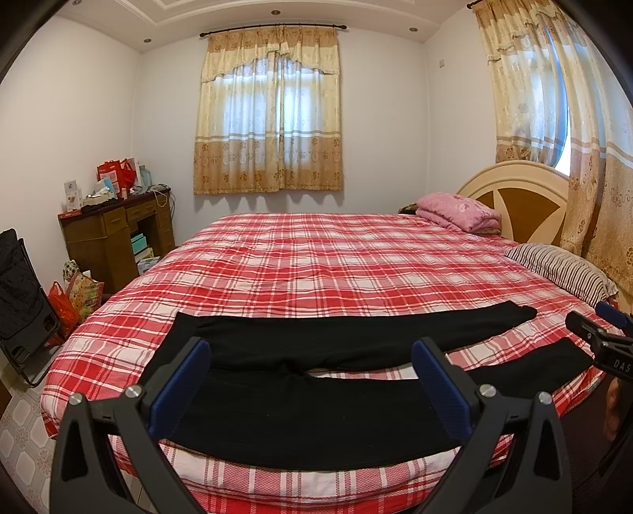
- Hey, which is nearer the camera, the point at x=290, y=356 or the point at x=239, y=456? Tell me briefly.
- Looks like the point at x=239, y=456.
- What depth does the camera see the point at x=296, y=301 at? (in cm) Answer in a sentence.
- It's about 54.6 cm away.
- What is the depth value of the point at x=488, y=383? (in cm) Answer in a sentence.
- The camera is 27.6 cm from the point at x=488, y=383.
- Quick sanity check: the point at x=344, y=184 more than 300 cm out from the camera? (yes/no)
- No
- Which has the larger depth value, the point at x=239, y=127 or the point at x=131, y=218? Answer in a sentence.
- The point at x=239, y=127 is more distant.
